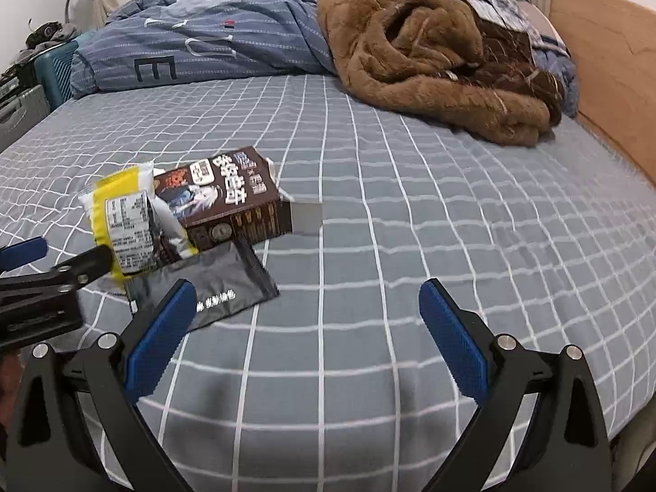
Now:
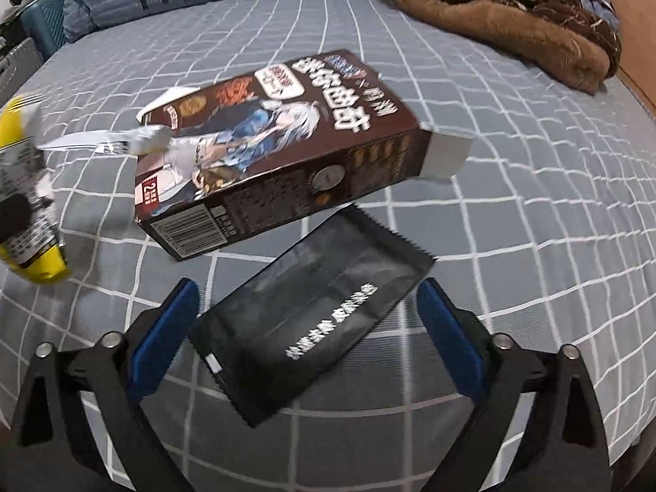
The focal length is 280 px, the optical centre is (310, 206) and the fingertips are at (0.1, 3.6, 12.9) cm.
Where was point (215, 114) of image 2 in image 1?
[163, 192]
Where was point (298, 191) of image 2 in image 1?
[204, 239]
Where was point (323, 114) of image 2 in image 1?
[220, 194]
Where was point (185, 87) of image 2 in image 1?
[155, 167]
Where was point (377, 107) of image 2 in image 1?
[255, 188]
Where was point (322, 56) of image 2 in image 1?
[232, 153]
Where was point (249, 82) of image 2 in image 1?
[185, 172]
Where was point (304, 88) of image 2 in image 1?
[214, 177]
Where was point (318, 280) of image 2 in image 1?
[203, 279]
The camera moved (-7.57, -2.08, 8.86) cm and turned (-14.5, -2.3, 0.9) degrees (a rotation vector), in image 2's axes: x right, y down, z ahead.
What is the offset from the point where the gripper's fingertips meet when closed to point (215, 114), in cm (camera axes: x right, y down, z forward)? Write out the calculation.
Match in image 1: (163, 192)
Lens distortion: too large to triangulate
Depth by eye ≈ 14.0 cm
Right of the camera ≈ -5.2 cm
Down from the camera ≈ -5.0 cm
Offset = (right, down, depth) - fingertips = (-5.2, -5.0, 14.0) - (0.1, 3.6, 12.9) = (-5.3, -8.6, 1.1) cm
Between the fingers? no
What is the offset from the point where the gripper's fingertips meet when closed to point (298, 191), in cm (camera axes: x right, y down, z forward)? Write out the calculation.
Match in image 1: (204, 239)
Lens distortion: too large to triangulate
Depth by eye ≈ 13.8 cm
Right of the camera = (x - centre x) · depth / focal length = (298 - 310) · 13.8 / 280 = -0.6 cm
Down from the camera = (y - centre y) · depth / focal length = (191 - 206) · 13.8 / 280 = -0.7 cm
Offset = (right, down, depth) - fingertips = (-0.6, -0.7, 13.8) - (0.1, 3.6, 12.9) = (-0.7, -4.3, 0.9) cm
Between the fingers? no
